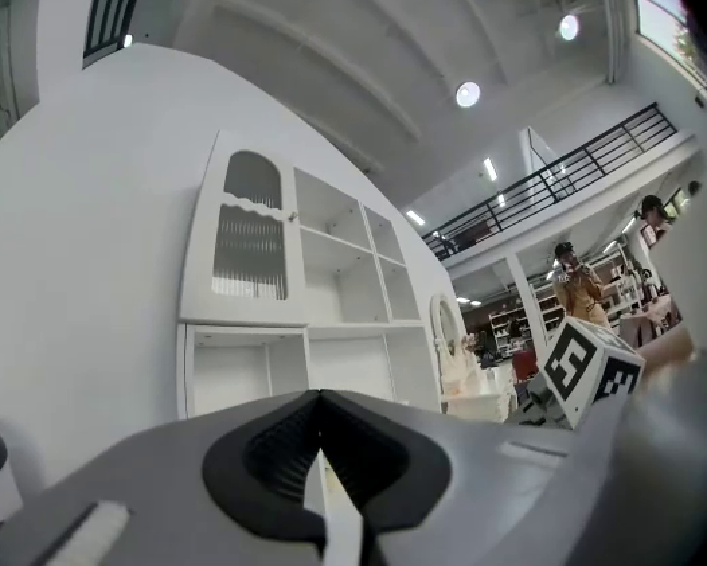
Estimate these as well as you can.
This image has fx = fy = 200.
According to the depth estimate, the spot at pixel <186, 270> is 0.3m from the camera.
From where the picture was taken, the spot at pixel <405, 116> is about 4.3m away.
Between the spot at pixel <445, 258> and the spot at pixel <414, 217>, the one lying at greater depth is the spot at pixel <414, 217>.
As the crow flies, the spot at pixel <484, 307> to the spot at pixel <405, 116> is 6.9m.
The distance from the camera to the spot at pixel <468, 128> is 4.5m.
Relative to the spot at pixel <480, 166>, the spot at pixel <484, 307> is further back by 1.9m.
